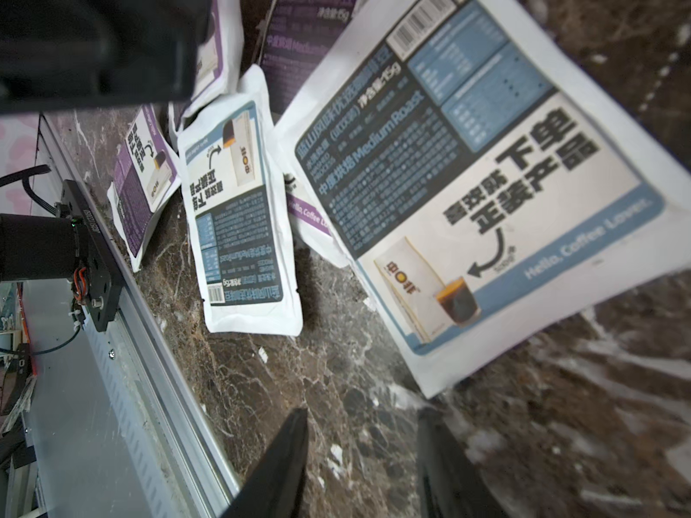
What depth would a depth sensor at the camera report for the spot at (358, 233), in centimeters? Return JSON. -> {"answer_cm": 11.0}
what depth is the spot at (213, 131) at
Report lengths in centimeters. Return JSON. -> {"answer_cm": 16.1}
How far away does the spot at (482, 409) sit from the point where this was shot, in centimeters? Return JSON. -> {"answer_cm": 10.0}
